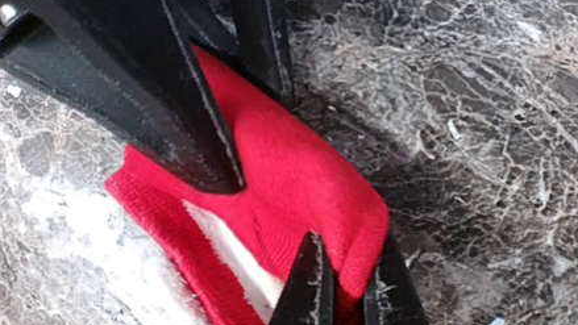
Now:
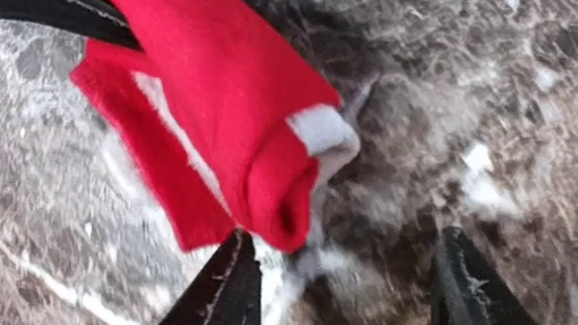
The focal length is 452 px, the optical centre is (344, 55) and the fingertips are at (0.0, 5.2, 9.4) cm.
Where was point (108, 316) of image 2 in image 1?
out of view
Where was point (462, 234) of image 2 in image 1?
out of view
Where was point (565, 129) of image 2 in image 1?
[570, 308]
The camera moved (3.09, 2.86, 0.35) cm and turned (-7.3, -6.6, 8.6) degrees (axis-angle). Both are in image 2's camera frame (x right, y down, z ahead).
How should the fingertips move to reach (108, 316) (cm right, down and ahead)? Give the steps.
Match in image 1: out of view, so can't triangulate
Depth by eye ≈ 11.0 cm
Right of the camera ≈ -7.2 cm
Down from the camera ≈ 8.0 cm
From the fingertips = (right, down, depth) - fingertips = (-7.2, 8.0, 11.0) - (0.0, 5.2, 9.4) = (-7.2, 2.8, 1.6) cm
Is that point where the fingertips would close? no
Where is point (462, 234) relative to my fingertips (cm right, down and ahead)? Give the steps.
Match in image 1: out of view, so can't triangulate
Depth by eye ≈ 8.4 cm
Right of the camera ≈ 2.4 cm
Down from the camera ≈ 3.6 cm
From the fingertips = (right, down, depth) - fingertips = (2.4, 3.6, 8.4) - (0.0, 5.2, 9.4) = (2.4, -1.6, -1.0) cm
Is that point where the fingertips would close? maybe
